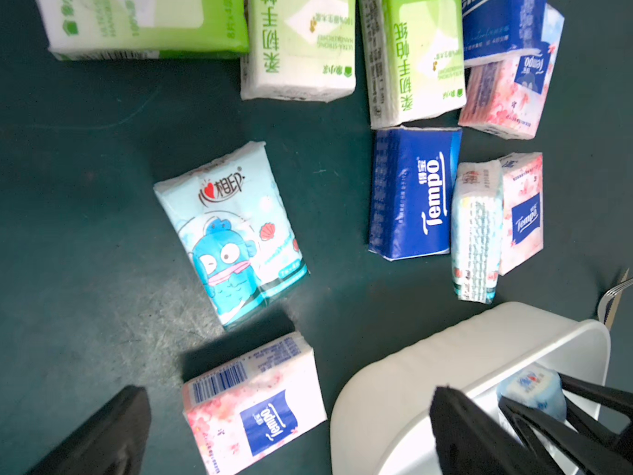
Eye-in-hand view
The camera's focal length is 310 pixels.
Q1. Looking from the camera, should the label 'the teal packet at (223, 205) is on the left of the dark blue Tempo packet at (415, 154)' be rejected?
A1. no

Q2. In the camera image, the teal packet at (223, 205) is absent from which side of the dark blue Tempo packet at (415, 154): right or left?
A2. right

